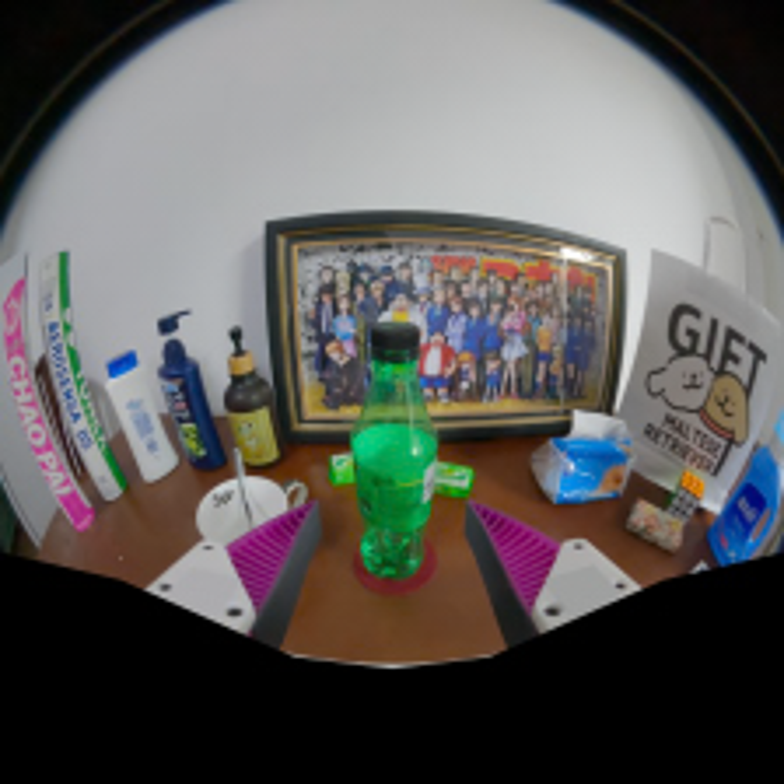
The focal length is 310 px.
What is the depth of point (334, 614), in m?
0.234
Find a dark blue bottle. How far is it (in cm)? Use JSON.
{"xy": [180, 376], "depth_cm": 34.0}
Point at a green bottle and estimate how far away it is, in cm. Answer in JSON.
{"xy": [393, 439], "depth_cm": 19.5}
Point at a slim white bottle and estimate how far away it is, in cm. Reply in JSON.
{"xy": [155, 446], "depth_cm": 36.8}
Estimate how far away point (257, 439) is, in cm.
39.7
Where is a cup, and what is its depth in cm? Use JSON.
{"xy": [222, 516], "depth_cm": 25.7}
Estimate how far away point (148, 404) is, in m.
0.353
